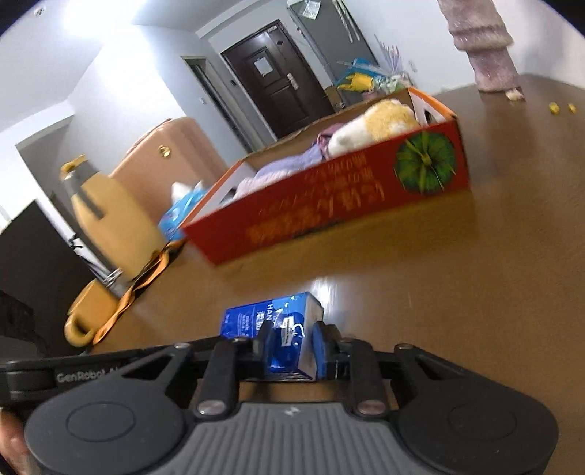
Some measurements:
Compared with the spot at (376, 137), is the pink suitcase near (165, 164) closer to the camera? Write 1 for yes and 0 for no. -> 0
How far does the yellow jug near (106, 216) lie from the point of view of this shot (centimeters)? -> The range from the camera to the yellow jug near (106, 216) is 47.8 centimeters.
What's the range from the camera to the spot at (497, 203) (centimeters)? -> The estimated depth of the spot at (497, 203) from the camera is 17.8 centimeters.
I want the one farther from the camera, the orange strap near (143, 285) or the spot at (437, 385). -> Of the pair the orange strap near (143, 285) and the spot at (437, 385), the one farther out is the orange strap near (143, 285).
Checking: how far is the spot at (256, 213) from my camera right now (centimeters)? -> From the lens, the spot at (256, 213) is about 28.0 centimeters away.
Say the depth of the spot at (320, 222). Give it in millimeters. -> The spot at (320, 222) has a depth from the camera of 275 millimeters.
